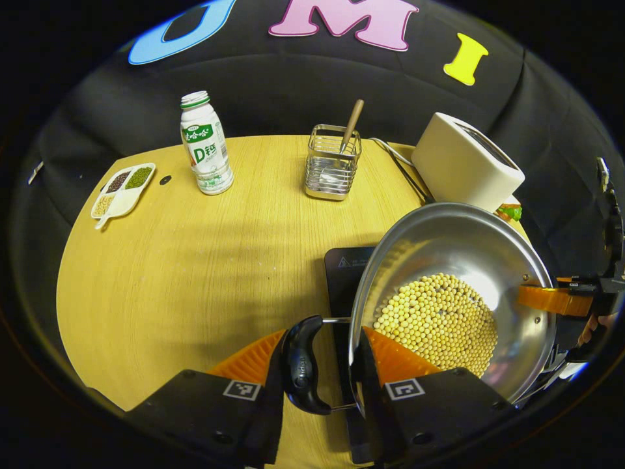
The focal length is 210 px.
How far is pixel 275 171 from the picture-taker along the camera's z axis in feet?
1.256

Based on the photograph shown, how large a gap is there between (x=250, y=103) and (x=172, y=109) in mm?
222

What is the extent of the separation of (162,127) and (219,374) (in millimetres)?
647

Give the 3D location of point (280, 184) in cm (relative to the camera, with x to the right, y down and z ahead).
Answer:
(-5.9, -10.3, 36.3)

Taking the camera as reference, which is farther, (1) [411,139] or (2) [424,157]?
(1) [411,139]

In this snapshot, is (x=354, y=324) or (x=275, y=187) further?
(x=275, y=187)

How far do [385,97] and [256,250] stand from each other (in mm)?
553

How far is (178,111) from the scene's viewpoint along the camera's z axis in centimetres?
37.2

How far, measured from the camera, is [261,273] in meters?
0.262

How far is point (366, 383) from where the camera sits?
0.225 ft

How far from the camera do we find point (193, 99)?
0.184m

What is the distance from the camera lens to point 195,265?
259 mm

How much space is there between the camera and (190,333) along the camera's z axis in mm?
201

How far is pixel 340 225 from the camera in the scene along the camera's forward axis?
0.317m

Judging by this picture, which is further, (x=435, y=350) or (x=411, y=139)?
(x=411, y=139)

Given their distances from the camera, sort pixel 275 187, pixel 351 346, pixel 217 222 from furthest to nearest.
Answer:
pixel 275 187, pixel 217 222, pixel 351 346

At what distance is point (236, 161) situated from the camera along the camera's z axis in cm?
39.7

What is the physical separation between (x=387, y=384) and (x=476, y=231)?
0.721ft

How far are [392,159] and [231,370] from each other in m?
0.518

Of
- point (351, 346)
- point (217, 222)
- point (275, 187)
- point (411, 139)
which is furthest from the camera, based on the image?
point (411, 139)

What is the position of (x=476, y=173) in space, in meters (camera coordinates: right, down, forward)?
(0.252, -0.110, 0.236)

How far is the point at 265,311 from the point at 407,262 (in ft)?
0.574

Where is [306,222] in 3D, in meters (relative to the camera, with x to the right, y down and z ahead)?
(-0.008, -0.021, 0.315)
